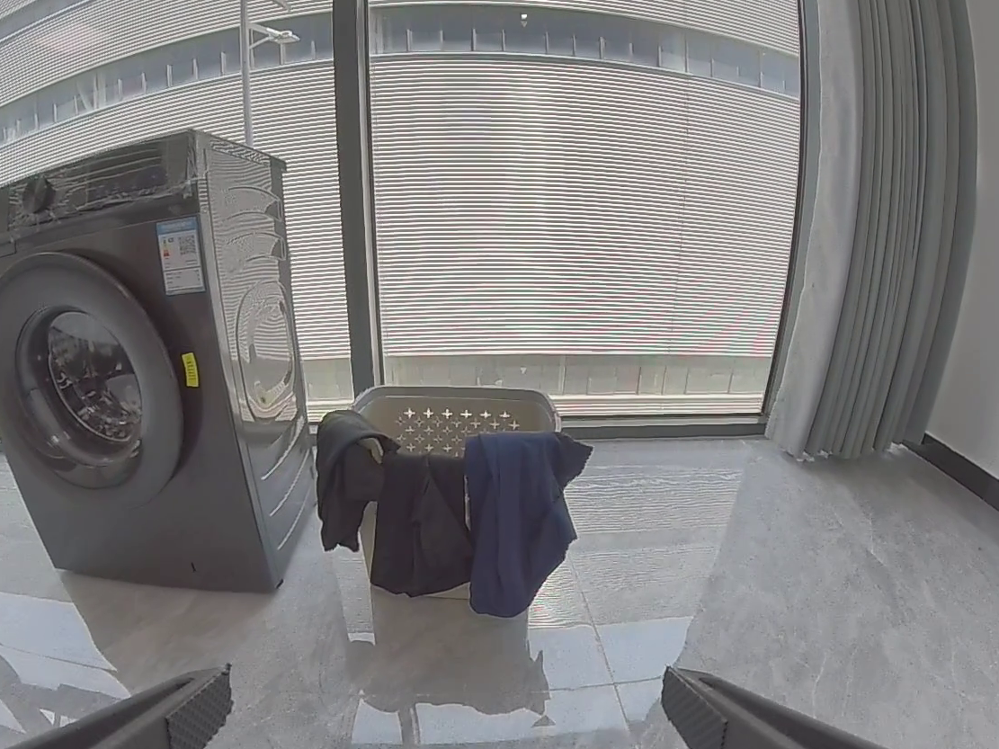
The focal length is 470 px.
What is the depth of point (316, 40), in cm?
106.2
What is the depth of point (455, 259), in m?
1.378
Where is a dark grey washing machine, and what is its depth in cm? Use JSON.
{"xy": [124, 282], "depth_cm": 63.1}
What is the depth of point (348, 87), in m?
1.035
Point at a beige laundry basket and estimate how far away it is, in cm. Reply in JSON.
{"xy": [424, 417], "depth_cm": 99.8}
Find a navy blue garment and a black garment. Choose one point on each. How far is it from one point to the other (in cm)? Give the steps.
Navy blue garment: at (520, 522), depth ≈ 71.2 cm
Black garment: at (418, 522), depth ≈ 74.5 cm
Difference in the image plane ≈ 15.8 cm
Depth difference = 74.5 - 71.2 = 3.3 cm
Distance = √(difference in the image plane² + depth difference²) = √(15.8² + 3.3²) = 16.1 cm
